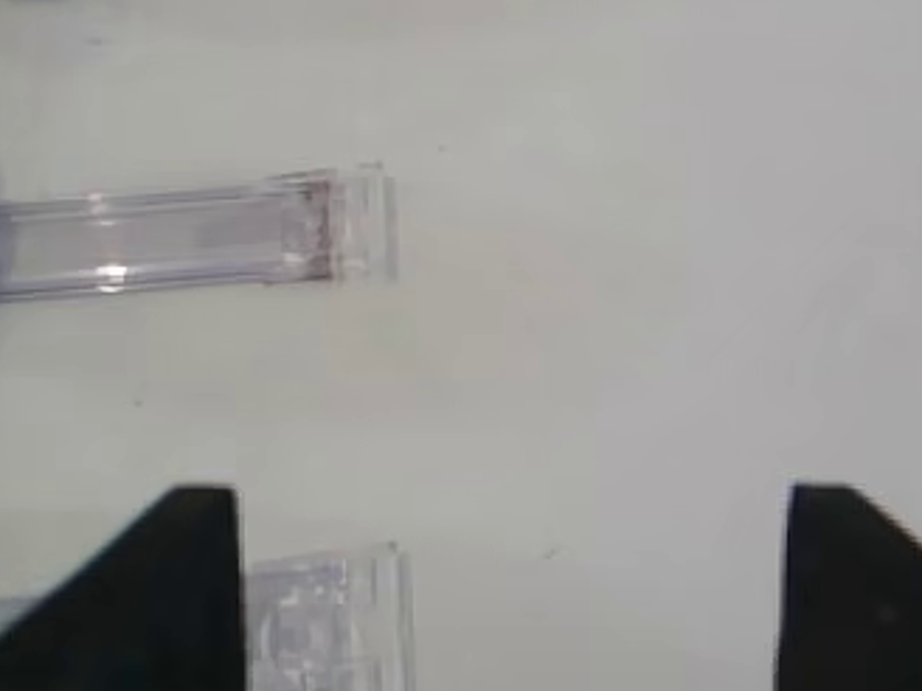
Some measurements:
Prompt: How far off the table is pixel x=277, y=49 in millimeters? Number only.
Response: 0

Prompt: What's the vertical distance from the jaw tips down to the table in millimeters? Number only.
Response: 196

